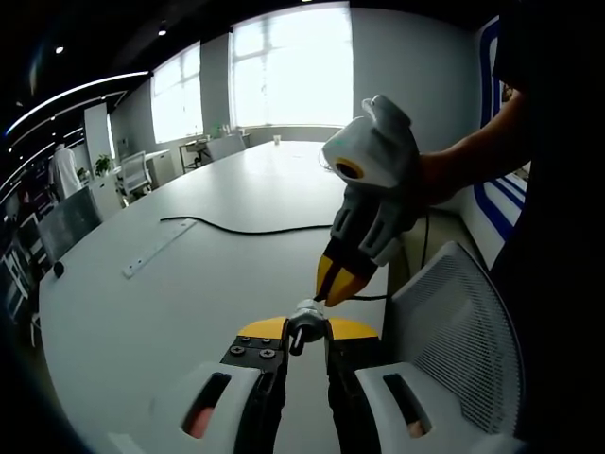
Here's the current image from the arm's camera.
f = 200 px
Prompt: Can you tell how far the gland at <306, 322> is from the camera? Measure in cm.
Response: 11.1 cm.

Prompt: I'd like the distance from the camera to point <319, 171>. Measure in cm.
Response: 99.3 cm.

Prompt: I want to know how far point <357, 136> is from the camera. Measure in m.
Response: 0.150 m.

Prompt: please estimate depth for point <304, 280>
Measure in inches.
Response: 15.2 in.

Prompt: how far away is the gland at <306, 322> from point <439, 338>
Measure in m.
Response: 0.213 m.

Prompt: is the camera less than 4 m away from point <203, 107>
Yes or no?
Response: Yes.

